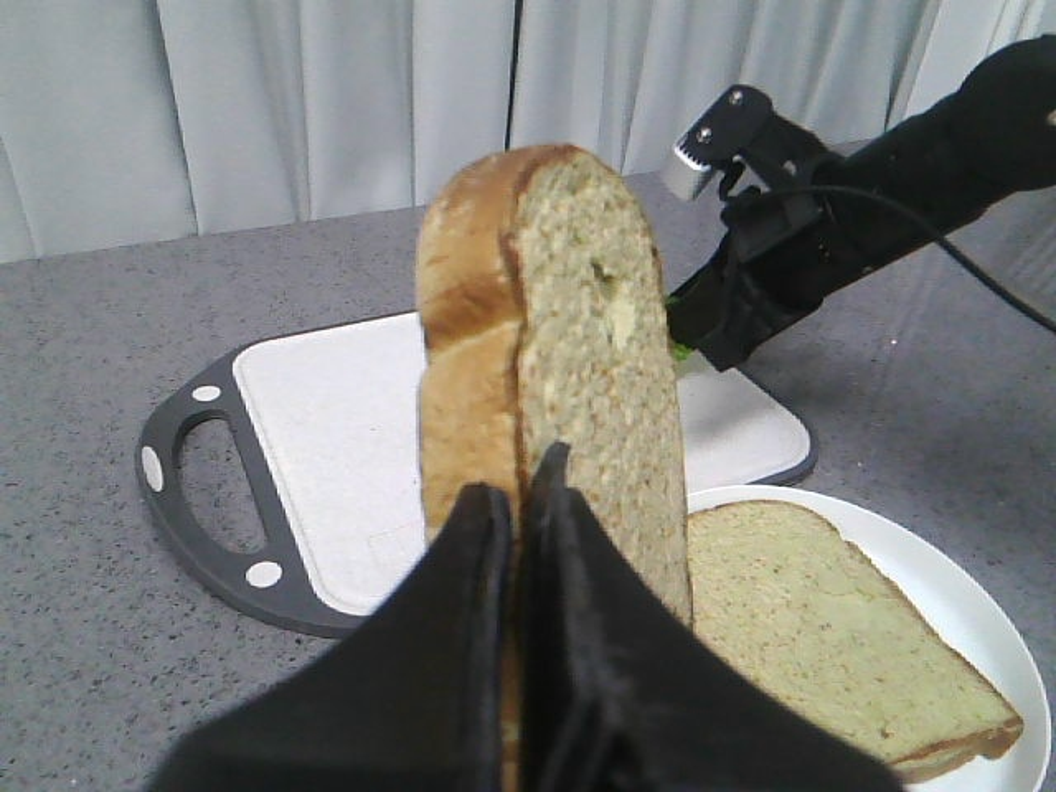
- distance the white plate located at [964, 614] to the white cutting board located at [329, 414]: 342 mm.
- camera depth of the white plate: 375 mm.
